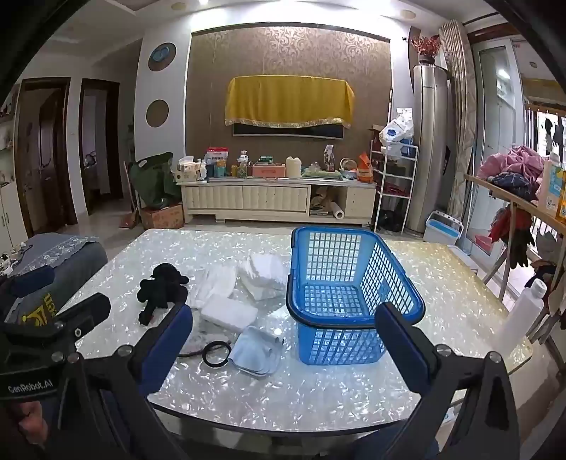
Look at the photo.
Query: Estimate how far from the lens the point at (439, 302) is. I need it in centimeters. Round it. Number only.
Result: 42
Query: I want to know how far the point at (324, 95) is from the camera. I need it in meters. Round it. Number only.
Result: 1.64
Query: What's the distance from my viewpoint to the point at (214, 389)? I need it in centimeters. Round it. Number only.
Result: 25
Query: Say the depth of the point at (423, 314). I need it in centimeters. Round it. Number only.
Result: 22
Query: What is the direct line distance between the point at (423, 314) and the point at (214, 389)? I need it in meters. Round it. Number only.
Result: 0.30
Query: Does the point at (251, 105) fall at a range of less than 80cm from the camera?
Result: No.
